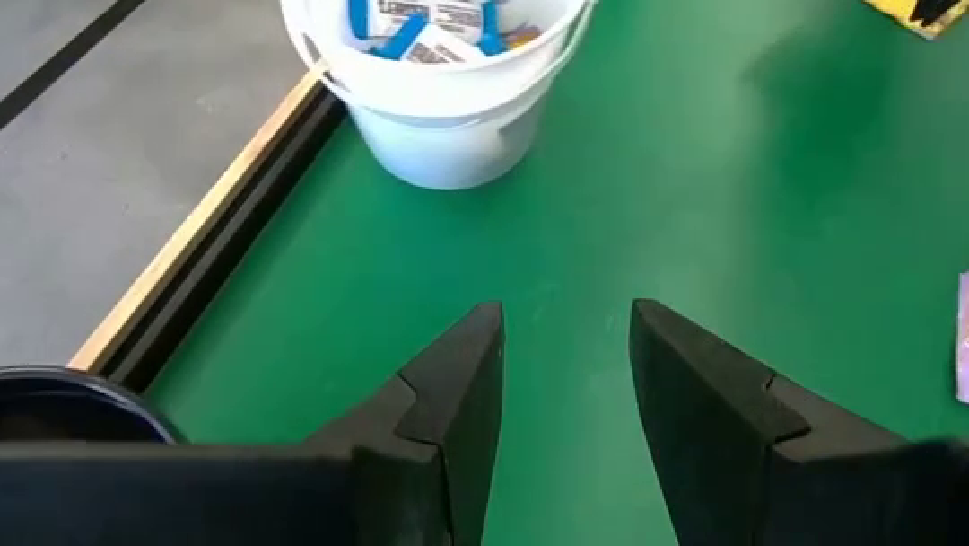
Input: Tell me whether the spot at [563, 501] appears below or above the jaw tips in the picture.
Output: Below.
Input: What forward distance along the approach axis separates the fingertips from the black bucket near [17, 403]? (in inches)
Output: 2.3 inches.
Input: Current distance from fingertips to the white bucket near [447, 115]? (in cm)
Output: 17.8 centimetres.
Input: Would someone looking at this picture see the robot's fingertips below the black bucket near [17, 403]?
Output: No.
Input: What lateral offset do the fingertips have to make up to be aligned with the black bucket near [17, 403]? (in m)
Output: 0.175 metres to the left.
